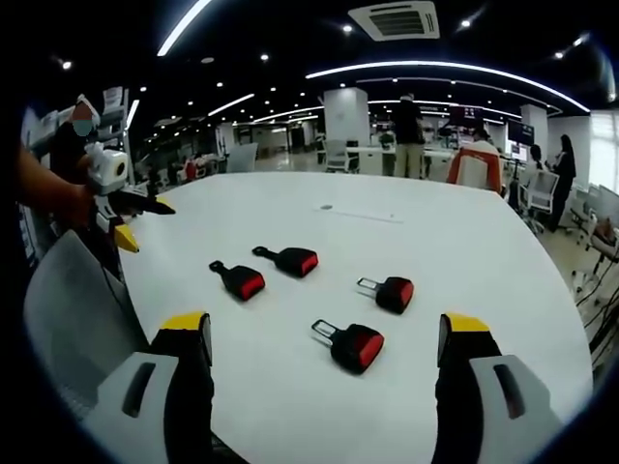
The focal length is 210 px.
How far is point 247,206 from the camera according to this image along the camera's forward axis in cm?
81.0

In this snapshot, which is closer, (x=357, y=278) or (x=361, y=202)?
(x=357, y=278)

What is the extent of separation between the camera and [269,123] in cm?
598.1

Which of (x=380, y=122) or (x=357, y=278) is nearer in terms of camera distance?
(x=357, y=278)

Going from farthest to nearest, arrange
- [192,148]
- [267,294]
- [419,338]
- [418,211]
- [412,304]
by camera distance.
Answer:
[192,148], [418,211], [267,294], [412,304], [419,338]

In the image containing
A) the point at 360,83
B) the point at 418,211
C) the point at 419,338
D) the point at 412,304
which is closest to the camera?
the point at 419,338

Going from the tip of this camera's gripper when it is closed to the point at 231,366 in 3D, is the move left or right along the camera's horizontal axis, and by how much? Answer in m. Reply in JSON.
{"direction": "left", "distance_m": 0.108}

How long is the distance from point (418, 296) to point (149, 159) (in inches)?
276.68

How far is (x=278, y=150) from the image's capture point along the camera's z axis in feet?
20.646

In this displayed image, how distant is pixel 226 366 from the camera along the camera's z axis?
7.59 inches

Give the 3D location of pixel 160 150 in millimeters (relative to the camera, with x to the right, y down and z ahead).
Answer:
(-4825, -2406, 4632)

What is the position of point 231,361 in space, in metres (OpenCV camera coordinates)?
(-0.106, 0.168, 0.202)

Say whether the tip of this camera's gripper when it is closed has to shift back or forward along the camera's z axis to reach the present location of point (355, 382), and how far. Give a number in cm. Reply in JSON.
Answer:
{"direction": "forward", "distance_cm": 4.8}

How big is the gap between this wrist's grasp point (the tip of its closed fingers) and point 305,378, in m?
0.122

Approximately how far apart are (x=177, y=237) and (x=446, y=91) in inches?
252.32

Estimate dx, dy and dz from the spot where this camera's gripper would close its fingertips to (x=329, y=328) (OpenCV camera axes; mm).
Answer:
(14, 73, 127)

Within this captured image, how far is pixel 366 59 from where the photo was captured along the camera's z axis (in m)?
3.235

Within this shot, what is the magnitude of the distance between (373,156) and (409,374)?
306.9 centimetres

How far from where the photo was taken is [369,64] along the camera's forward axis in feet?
10.849

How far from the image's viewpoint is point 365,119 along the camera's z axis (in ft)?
15.573

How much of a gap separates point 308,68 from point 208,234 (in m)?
4.965

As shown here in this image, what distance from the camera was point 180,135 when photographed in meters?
5.008

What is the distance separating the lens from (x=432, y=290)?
28.9 centimetres

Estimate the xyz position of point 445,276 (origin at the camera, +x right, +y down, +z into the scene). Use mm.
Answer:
(237, 90, 315)

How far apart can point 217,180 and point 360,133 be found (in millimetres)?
4085

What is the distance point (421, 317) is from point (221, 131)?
22.876 ft

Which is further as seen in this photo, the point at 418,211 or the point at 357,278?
the point at 418,211
